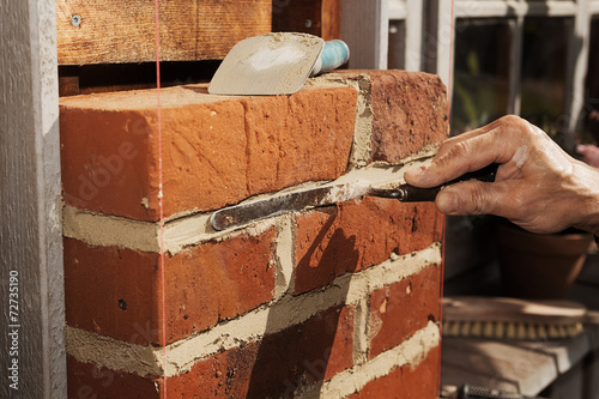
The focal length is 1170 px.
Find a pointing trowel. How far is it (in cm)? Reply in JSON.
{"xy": [332, 198], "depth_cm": 94.8}
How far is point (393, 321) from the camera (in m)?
1.071
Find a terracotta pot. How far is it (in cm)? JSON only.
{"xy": [539, 261], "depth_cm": 193.2}
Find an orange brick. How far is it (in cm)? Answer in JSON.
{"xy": [199, 146], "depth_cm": 83.6}
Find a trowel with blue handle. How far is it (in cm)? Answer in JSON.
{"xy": [276, 64], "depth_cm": 92.1}
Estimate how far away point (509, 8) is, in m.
1.921
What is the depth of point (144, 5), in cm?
92.1
